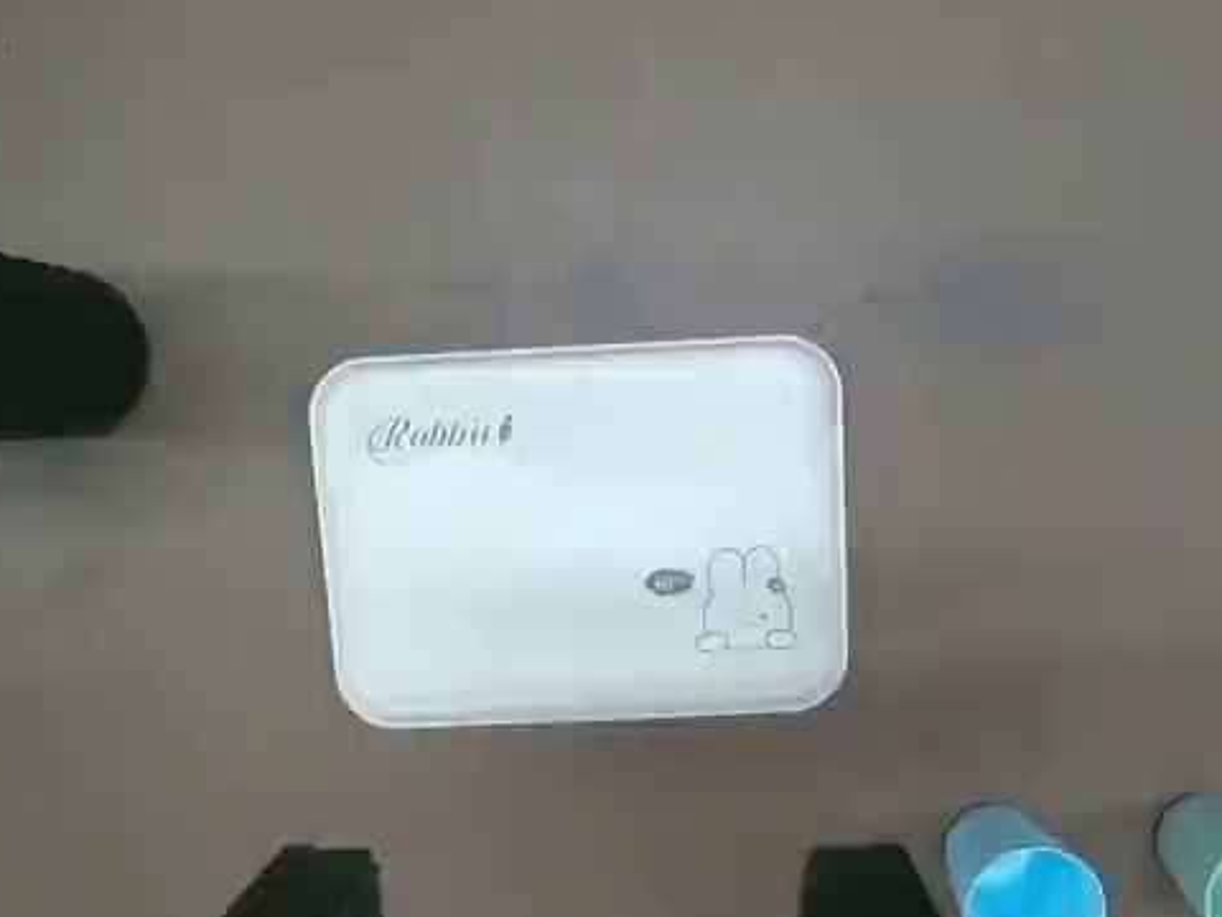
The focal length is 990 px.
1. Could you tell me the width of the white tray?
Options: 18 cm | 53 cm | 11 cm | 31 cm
31 cm
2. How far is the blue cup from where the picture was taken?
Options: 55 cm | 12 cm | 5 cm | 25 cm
55 cm
